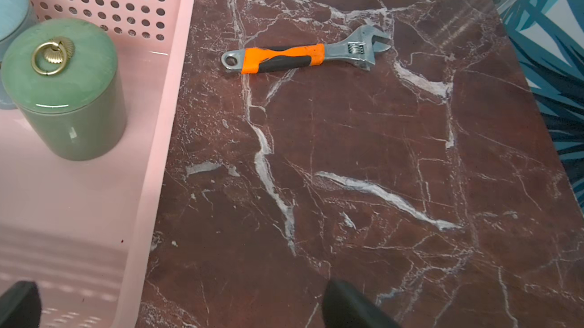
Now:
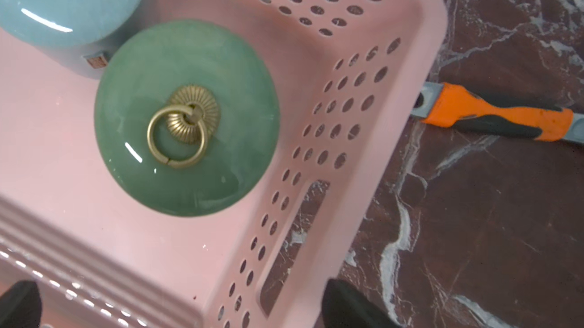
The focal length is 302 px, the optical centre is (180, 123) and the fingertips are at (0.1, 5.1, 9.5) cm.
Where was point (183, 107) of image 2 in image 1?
[50, 42]
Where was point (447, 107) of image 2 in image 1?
[251, 59]
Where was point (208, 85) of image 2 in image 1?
[65, 36]
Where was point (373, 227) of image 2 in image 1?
[241, 146]
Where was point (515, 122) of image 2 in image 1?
[293, 56]
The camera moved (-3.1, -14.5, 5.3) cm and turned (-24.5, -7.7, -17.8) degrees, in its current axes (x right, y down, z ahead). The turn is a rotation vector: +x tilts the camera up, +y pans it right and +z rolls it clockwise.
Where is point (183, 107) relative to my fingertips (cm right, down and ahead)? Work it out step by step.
Match in image 1: (50, 42)
Lens distortion: small
Without the rotation = (50, 42) rotated by (24.5, 7.7, 17.8) degrees = (127, -158)
Shift in y = -158 - 107 = -265 px
Pixels from centre = -158 - 123 = -281 px
Depth = (focal length * move down - pixels from centre * move ahead) / shift = (302 * (-14.5) - (-281) * 5.3) / (-265) = (-4379 - (-1489.3)) / (-265) = -2889.7 / (-265) = 10.9 cm
Right of the camera = (x - centre x) * depth / focal length = (183 - 180) * 10.9 / 302 = 0.1 cm
Down from the camera = (y - centre y) * depth / focal length = (107 - 123) * 10.9 / 302 = -0.6 cm
Offset = (right, down, depth) - fingertips = (0.1, -0.6, 10.9) - (0.1, 5.1, 9.5) = (0.0, -5.7, 1.4) cm
Is that point where the fingertips would close? no
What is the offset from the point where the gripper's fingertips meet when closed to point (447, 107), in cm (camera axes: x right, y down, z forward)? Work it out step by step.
Match in image 1: (251, 59)
Lens distortion: small
Without the rotation = (251, 59) rotated by (24.5, 7.7, 17.8) degrees = (359, -64)
Shift in y = -64 - 107 = -171 px
Pixels from centre = -64 - 123 = -187 px
Depth = (focal length * move down - pixels from centre * move ahead) / shift = (302 * (-14.5) - (-187) * 5.3) / (-171) = (-4379 - (-991.1)) / (-171) = -3387.9 / (-171) = 19.8 cm
Right of the camera = (x - centre x) * depth / focal length = (447 - 180) * 19.8 / 302 = 17.5 cm
Down from the camera = (y - centre y) * depth / focal length = (107 - 123) * 19.8 / 302 = -1.0 cm
Offset = (right, down, depth) - fingertips = (17.5, -1.0, 19.8) - (0.1, 5.1, 9.5) = (17.4, -6.1, 10.3) cm
Is that point where the fingertips would close? no
